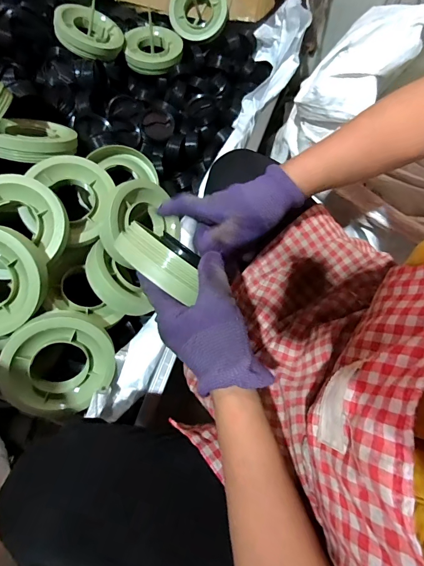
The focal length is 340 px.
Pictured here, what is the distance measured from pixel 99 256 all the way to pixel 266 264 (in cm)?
23.3

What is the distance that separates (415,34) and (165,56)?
47.6 cm

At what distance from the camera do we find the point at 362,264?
435 mm

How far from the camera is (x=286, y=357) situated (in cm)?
39.3

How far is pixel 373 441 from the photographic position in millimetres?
203

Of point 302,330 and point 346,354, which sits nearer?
point 346,354

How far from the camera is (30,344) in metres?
0.431

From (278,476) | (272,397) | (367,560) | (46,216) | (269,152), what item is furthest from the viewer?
(269,152)

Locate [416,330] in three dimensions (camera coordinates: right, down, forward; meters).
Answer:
(0.142, 0.031, 0.243)

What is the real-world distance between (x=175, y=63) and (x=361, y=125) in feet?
1.802

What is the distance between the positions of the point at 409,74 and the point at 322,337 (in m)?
0.540

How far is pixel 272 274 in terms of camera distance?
45.3 centimetres

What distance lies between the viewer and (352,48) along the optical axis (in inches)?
19.88

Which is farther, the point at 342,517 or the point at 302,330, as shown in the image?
the point at 302,330

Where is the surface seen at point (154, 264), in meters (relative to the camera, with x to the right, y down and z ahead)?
(-0.052, -0.018, 0.309)

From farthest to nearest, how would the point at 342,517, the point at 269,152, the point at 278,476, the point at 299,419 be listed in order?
the point at 269,152, the point at 299,419, the point at 278,476, the point at 342,517

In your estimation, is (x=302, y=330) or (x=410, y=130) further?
(x=302, y=330)

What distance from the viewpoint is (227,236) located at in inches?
13.17

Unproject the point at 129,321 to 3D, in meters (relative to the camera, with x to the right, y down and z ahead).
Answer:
(-0.126, 0.056, 0.530)

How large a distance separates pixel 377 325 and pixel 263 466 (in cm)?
13.6

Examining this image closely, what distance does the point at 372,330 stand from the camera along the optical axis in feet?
0.906

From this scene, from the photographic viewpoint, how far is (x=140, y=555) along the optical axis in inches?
11.87

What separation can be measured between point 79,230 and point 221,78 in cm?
50.7
